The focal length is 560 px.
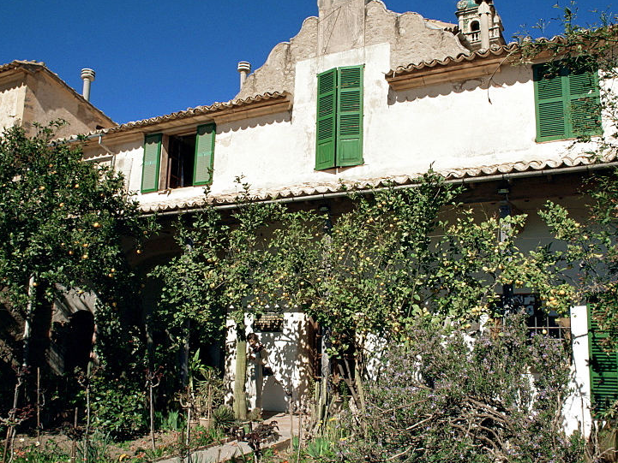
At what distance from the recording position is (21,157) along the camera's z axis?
916cm

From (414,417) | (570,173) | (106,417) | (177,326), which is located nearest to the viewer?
(414,417)

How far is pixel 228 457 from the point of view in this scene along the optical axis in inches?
292

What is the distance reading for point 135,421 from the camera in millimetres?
8691

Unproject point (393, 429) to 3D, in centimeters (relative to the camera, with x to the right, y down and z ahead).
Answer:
(60, 140, 389)

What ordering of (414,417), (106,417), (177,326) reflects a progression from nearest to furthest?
(414,417), (106,417), (177,326)

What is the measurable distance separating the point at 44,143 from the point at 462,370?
26.6 ft

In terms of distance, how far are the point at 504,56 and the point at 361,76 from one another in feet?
8.94

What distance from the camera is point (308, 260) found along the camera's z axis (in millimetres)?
8210

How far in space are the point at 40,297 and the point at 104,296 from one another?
6.52ft

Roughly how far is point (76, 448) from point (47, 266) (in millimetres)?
2613

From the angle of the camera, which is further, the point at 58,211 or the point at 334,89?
the point at 334,89

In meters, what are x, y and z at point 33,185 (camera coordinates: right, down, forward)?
(-4.11, -0.69, 8.61)

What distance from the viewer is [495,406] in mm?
3798

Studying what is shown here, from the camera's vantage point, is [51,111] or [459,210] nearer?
[459,210]

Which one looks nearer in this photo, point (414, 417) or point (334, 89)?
point (414, 417)

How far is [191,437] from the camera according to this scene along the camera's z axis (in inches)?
324

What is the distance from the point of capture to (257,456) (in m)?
5.15

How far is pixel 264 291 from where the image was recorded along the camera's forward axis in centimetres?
894

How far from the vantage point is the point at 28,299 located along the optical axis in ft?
27.2

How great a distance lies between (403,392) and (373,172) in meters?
6.61

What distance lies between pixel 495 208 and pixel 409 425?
5.71 meters

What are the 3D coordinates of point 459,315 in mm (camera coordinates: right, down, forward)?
(1918, 1067, 6982)
